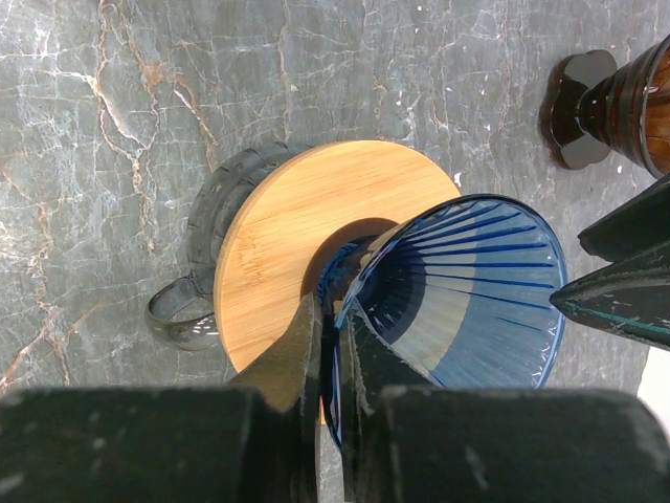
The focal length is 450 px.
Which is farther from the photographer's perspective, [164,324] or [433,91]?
[433,91]

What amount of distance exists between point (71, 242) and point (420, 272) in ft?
0.569

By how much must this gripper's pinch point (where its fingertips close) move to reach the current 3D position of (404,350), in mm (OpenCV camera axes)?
(29, 23, 33)

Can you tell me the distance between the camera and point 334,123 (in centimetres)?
28.0

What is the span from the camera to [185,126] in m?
0.240

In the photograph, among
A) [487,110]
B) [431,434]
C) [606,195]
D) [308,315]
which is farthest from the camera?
[606,195]

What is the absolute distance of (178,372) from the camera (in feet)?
0.875

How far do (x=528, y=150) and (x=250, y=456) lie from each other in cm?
38.0

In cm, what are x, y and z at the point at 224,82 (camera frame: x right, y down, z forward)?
(-6.0, -9.2, 24.5)

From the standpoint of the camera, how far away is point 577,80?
0.360 metres

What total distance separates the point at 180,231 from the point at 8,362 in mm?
105

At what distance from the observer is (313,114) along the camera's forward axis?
272 mm

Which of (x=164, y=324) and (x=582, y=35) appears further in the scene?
(x=582, y=35)

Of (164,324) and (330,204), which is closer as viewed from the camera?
(330,204)

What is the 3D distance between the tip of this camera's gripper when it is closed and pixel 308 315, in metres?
0.030

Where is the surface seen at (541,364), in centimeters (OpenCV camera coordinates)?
(7.5, 4.1, 16.2)

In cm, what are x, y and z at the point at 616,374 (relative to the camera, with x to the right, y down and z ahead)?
(31.7, 13.9, 50.5)

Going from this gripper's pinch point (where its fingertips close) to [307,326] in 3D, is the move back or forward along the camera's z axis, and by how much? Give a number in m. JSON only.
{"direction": "back", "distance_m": 0.036}

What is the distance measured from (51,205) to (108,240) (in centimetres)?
3.0

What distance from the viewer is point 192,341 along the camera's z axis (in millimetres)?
266

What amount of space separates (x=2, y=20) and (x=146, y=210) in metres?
0.100

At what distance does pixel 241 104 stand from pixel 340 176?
0.115 metres

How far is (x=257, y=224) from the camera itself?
155mm

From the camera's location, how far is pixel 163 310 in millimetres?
255

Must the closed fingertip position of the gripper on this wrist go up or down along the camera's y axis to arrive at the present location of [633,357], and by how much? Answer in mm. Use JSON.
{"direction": "down", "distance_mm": 105}

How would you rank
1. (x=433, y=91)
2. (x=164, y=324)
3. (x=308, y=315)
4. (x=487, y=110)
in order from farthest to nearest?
(x=487, y=110) → (x=433, y=91) → (x=164, y=324) → (x=308, y=315)

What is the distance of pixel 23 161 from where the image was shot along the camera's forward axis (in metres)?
0.210
